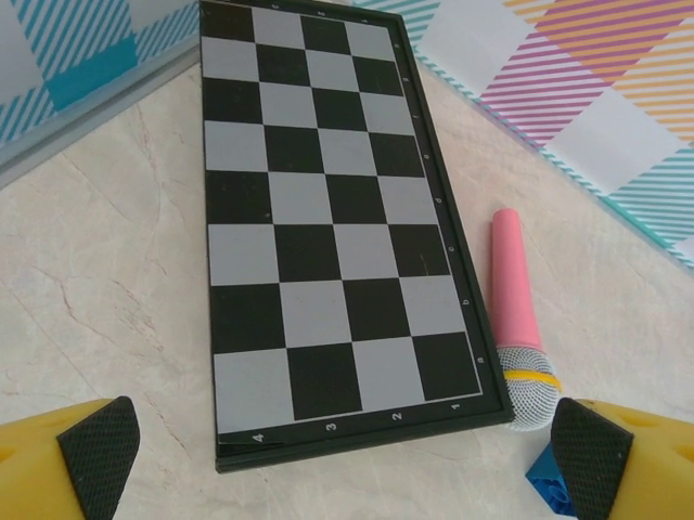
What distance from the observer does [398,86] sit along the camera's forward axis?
0.356 meters

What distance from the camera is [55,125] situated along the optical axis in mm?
304

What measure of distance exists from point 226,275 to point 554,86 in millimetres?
363

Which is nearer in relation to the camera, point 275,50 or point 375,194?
point 375,194

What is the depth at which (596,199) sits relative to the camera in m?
0.434

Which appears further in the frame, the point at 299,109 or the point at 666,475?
the point at 299,109

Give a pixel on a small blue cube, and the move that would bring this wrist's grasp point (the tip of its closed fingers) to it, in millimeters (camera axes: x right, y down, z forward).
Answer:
(549, 490), offset (141, 121, 194)

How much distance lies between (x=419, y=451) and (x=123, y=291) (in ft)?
0.712

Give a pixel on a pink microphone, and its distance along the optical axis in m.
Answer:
(512,291), 0.320 m

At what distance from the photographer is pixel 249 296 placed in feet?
0.814

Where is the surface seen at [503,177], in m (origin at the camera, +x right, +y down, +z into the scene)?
(0.157, -0.081, 0.409)

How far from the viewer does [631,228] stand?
444mm

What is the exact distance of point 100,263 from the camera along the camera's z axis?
0.883ft

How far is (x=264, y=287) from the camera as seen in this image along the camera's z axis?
253 mm

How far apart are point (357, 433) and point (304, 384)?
4.0 centimetres

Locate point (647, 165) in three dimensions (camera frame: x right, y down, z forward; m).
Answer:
(0.300, -0.094, 0.411)

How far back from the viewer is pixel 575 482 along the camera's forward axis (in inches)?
3.35

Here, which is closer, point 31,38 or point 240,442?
point 240,442

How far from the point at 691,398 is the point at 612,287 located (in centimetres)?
11.1
